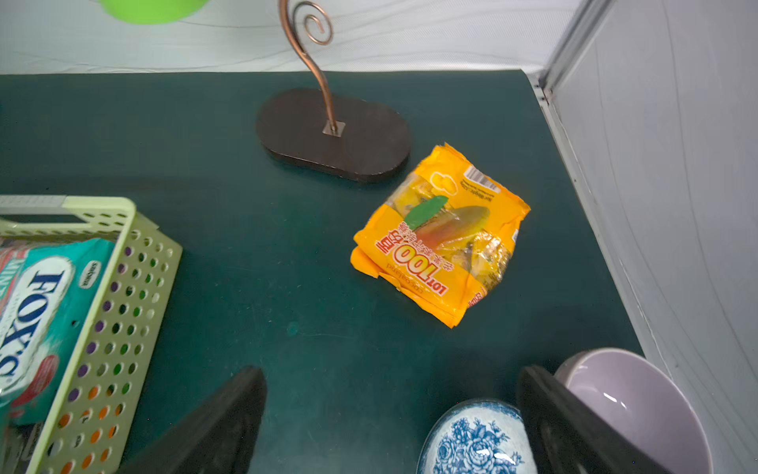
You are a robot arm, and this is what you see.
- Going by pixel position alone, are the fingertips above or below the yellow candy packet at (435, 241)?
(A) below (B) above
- A
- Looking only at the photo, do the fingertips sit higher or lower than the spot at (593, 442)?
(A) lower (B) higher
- B
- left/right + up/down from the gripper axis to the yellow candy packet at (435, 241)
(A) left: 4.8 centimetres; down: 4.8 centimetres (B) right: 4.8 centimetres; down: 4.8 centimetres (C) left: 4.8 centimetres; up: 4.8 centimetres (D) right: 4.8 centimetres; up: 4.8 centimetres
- B
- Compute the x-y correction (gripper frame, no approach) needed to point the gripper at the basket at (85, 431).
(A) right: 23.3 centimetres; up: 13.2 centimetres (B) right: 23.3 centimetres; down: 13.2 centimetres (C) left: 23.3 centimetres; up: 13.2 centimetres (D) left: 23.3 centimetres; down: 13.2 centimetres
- D
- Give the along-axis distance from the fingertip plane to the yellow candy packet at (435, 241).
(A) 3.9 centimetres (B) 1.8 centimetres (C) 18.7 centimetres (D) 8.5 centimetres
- C
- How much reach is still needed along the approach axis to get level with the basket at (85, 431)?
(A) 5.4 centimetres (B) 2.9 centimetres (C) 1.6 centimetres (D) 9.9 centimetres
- A
